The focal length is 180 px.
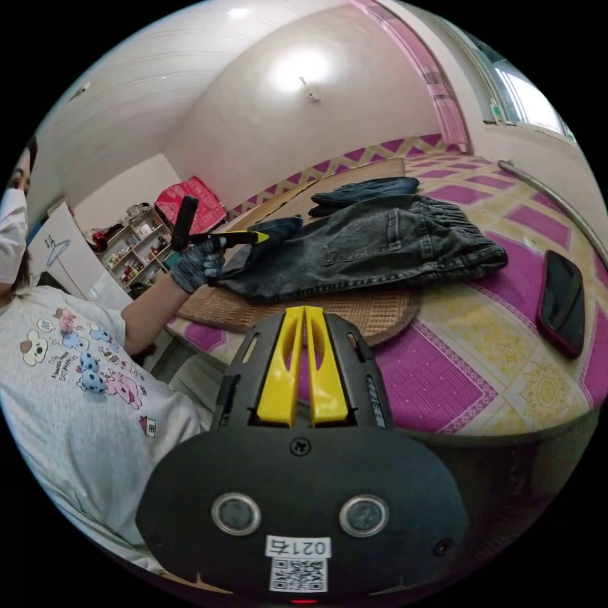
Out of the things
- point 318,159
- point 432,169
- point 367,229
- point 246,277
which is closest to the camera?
point 367,229

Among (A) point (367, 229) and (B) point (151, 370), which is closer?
(A) point (367, 229)

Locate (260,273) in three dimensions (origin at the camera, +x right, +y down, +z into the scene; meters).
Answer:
(-0.092, -0.075, 0.384)

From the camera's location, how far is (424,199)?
0.26 meters

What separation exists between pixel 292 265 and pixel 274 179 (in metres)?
2.13

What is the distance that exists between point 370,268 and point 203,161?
3.13 metres

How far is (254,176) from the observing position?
1908 millimetres

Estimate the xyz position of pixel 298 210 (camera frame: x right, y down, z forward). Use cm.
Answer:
(-1.9, -46.4, 78.2)

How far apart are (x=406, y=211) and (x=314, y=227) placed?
240 millimetres

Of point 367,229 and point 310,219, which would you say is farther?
point 310,219

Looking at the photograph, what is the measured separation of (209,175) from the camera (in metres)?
2.08

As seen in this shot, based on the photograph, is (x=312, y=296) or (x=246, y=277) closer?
(x=312, y=296)

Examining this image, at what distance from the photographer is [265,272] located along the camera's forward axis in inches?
15.01

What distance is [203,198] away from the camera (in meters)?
2.24

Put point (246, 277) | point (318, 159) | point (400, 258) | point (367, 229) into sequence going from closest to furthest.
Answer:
point (400, 258)
point (367, 229)
point (246, 277)
point (318, 159)

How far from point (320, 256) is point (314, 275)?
0.07 metres

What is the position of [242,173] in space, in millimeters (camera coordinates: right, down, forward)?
(-810, -1805, 1921)

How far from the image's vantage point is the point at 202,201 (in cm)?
224.0

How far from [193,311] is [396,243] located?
1.793 ft

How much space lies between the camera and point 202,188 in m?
2.21

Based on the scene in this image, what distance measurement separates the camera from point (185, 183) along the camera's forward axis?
2.04 meters

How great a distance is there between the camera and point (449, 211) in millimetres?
215

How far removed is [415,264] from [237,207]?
289.9 centimetres
